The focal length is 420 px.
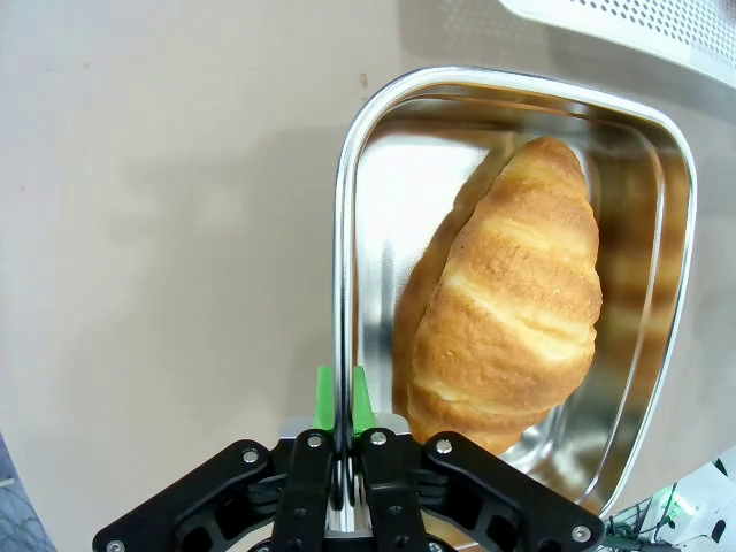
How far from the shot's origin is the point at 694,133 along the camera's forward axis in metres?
0.29

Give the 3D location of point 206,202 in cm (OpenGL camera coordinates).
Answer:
(-9.4, 5.0, -24.2)

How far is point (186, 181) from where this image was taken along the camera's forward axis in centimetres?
23.7

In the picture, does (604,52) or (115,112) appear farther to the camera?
(604,52)

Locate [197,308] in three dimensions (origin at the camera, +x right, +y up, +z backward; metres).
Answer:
(-0.103, -0.015, -0.253)

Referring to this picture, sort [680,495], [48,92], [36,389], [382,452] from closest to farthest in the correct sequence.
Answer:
[382,452]
[48,92]
[36,389]
[680,495]

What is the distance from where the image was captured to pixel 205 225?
244mm

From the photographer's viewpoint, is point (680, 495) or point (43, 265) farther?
point (680, 495)

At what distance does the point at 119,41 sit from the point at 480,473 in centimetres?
30.3

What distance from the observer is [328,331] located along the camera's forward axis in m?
0.27

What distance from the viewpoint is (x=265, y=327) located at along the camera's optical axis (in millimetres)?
263

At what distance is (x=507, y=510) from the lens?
0.08 meters

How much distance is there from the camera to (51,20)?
0.20 metres

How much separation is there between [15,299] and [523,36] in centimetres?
41.4

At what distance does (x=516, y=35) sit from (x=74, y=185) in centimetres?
32.3

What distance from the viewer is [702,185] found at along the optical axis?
11.78 inches

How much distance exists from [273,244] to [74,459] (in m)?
0.24
